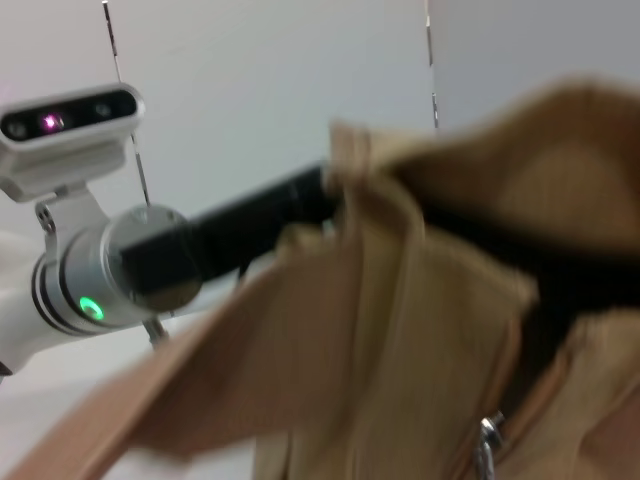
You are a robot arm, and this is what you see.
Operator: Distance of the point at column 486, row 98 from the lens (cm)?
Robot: 72.6 centimeters.
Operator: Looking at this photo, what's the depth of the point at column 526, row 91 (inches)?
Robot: 25.9 inches.
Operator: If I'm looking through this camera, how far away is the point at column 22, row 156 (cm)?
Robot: 26.6 centimeters.
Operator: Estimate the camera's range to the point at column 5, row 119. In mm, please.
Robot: 261 millimeters.
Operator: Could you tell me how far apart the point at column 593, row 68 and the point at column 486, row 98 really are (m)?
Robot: 0.170 meters.
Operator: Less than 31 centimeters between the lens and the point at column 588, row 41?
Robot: Nope.
